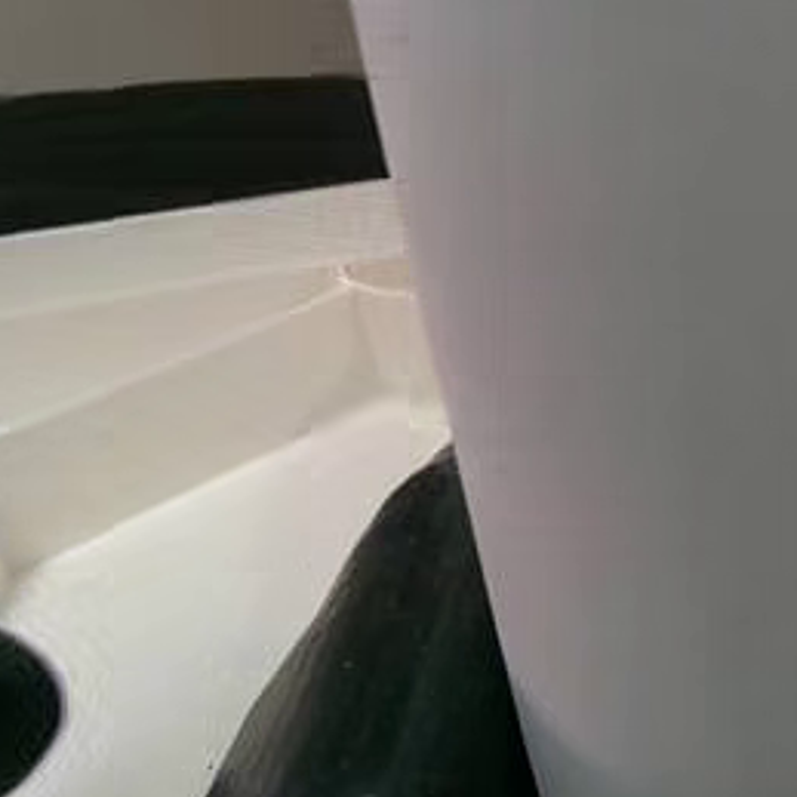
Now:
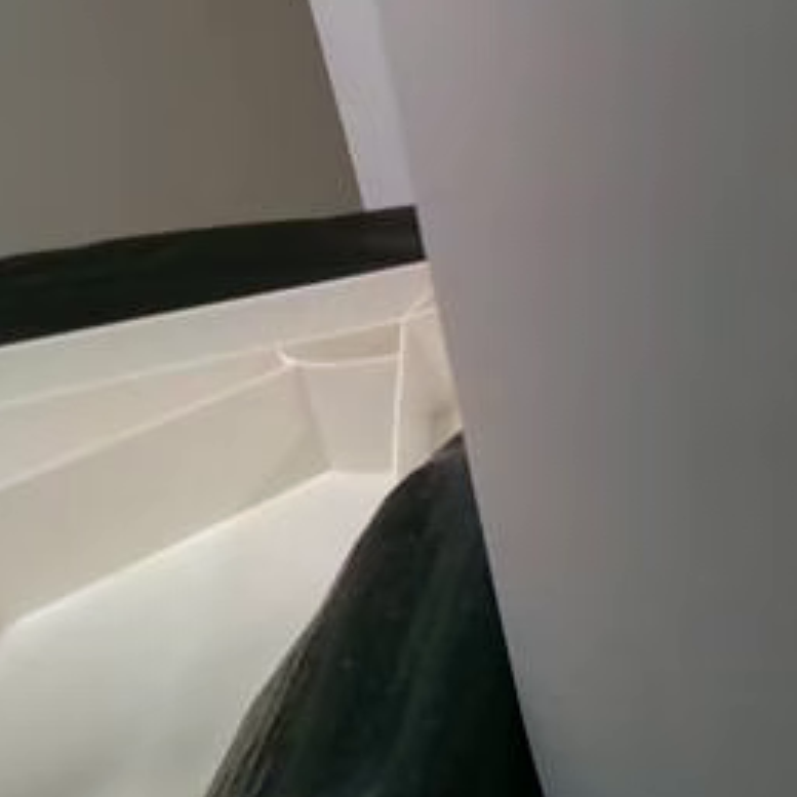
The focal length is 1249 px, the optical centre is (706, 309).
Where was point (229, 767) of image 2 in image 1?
on the gripper
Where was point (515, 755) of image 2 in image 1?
on the gripper
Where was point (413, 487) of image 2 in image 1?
on the gripper
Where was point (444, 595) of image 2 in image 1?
on the gripper
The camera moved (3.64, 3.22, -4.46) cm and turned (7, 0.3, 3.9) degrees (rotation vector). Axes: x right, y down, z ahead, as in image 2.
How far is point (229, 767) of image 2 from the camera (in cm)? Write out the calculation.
In image 1: it moves with the camera, so can't triangulate
Estimated depth ~ 6.0 cm
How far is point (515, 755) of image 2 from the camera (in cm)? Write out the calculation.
In image 1: it moves with the camera, so can't triangulate
Estimated depth ~ 6.2 cm
